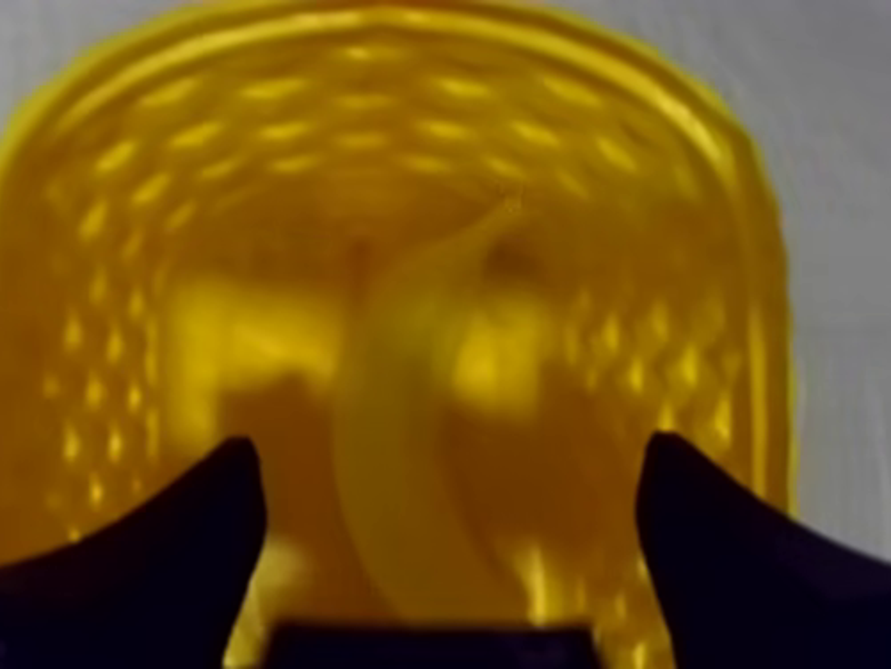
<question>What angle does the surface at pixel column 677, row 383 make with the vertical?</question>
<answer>around 12°</answer>
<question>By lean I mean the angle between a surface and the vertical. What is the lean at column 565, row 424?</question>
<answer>around 55°</answer>
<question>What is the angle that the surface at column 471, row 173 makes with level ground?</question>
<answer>around 71°</answer>
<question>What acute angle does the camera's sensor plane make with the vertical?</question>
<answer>around 79°</answer>
